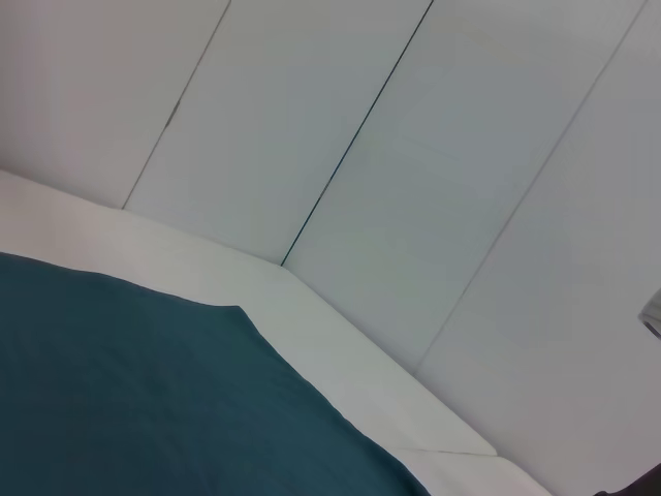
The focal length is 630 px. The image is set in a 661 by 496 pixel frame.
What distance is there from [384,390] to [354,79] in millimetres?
587

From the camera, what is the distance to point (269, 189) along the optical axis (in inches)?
45.85

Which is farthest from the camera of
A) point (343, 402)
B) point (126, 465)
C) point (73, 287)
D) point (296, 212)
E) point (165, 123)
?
point (296, 212)

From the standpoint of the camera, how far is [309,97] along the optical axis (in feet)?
3.683

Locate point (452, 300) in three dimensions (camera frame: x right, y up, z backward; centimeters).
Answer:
(21.2, -7.8, -103.4)

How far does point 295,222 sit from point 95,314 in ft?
2.258

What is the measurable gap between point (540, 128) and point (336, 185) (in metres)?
0.404

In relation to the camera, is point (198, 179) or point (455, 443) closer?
point (455, 443)

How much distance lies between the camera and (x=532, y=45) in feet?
3.409

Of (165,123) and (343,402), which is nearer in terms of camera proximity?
(343,402)

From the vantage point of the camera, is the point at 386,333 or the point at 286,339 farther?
the point at 386,333

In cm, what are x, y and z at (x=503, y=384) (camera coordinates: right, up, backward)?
(26.9, -19.9, -94.9)

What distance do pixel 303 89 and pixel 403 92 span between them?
0.663 ft

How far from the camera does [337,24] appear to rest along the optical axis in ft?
3.566

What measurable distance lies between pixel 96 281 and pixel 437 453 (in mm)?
443

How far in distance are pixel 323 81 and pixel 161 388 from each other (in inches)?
29.25

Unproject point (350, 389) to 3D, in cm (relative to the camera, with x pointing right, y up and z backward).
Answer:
(3.4, -17.5, -80.7)

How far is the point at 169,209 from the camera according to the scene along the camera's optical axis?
1.052 m

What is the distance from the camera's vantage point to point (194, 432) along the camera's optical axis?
0.493 m

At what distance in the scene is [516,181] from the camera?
1008mm

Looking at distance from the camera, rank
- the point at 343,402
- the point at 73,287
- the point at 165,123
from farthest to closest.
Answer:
1. the point at 165,123
2. the point at 343,402
3. the point at 73,287

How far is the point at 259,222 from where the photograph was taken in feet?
3.905

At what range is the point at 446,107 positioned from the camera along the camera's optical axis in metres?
1.120
